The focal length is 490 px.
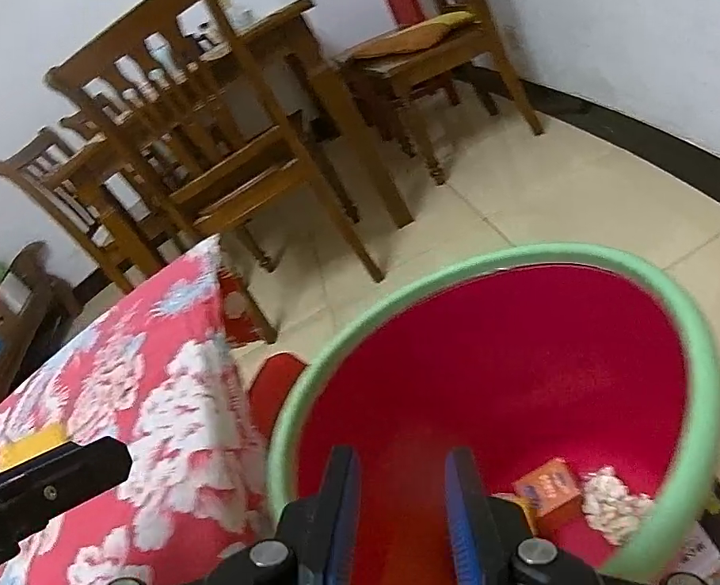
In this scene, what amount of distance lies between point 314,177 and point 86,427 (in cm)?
88.8

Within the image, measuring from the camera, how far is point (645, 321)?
0.237m

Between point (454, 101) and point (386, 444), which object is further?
point (454, 101)

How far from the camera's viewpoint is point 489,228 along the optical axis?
4.201 feet

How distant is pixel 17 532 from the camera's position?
0.375ft

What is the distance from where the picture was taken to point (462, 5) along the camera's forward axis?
4.710ft

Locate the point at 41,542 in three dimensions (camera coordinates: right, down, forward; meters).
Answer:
(-0.264, 0.191, 0.292)

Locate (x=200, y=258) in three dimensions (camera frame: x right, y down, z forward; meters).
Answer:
(-0.181, -0.040, 0.531)

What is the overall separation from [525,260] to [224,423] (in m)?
0.225

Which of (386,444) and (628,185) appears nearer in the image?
(386,444)

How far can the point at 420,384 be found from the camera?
355 mm

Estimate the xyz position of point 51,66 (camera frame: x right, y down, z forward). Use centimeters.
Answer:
(-165.8, -122.6, 200.3)

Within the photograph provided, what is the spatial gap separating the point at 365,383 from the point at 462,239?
1024 millimetres

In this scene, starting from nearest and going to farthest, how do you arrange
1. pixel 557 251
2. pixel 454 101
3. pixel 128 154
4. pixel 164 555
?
pixel 164 555 → pixel 557 251 → pixel 128 154 → pixel 454 101

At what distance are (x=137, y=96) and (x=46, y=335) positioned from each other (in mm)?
2097

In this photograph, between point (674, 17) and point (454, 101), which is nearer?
point (674, 17)

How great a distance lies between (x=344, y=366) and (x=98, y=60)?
93.0 centimetres

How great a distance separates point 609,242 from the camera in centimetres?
102.7

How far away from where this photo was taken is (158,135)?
3.298ft

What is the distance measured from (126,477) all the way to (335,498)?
0.118 meters

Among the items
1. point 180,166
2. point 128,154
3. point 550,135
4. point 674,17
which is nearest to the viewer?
point 674,17

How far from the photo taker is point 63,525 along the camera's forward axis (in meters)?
0.294

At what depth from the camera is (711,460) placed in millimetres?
138
